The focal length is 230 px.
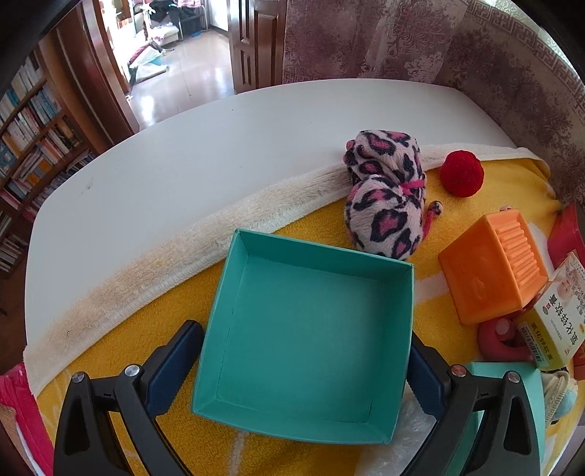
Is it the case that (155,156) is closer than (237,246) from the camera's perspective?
No

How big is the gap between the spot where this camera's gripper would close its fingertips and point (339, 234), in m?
0.055

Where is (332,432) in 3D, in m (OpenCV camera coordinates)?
(0.016, 0.078, 0.077)

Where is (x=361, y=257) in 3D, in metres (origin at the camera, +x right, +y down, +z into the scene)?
(0.030, 0.000, 0.100)

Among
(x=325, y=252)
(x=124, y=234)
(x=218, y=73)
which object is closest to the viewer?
(x=325, y=252)

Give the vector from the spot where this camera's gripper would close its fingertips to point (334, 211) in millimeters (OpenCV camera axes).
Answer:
(24, -64, 9)

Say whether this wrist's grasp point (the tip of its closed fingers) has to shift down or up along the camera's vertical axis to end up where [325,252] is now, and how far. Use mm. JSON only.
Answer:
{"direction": "up", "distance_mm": 37}

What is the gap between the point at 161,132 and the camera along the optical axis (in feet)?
0.572

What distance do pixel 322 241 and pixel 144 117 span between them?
6.273ft

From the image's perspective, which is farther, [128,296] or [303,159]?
[303,159]

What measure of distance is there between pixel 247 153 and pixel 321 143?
6.0 centimetres

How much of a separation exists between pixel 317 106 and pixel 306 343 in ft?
0.706

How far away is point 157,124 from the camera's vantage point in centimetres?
18.1

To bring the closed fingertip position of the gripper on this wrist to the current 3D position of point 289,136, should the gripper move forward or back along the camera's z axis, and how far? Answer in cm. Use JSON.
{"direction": "forward", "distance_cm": 3.8}

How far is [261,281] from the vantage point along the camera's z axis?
0.113 metres

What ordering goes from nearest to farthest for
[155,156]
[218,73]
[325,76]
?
[155,156]
[325,76]
[218,73]

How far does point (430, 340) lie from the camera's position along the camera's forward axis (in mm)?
112

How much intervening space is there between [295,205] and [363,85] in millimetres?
230

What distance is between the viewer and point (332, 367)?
100mm

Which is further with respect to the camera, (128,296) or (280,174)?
(280,174)

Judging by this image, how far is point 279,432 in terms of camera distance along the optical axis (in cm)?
7.2

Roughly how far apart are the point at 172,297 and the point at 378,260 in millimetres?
113

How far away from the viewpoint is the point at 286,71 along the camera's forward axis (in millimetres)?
470

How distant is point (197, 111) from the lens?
0.616 ft

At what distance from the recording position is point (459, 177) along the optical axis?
0.132 m

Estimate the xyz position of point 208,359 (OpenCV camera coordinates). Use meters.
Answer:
(-0.037, 0.043, 0.084)

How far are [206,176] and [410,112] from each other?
0.784 feet
